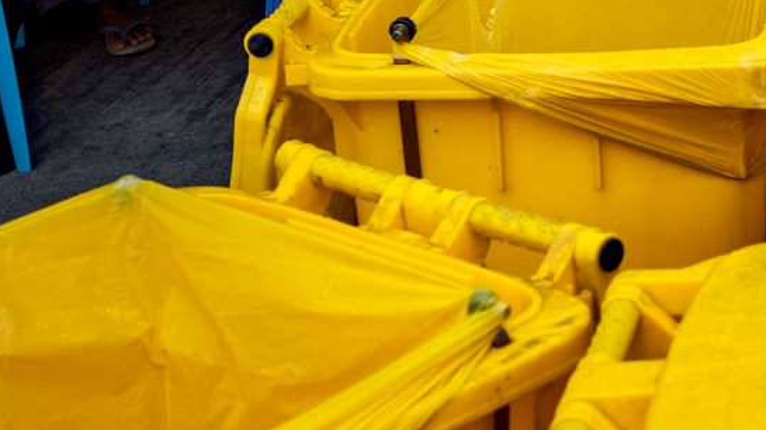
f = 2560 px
Depth estimate for the plastic bag liner located at <628, 38>, please. (in m) No need to be exact. 3.3
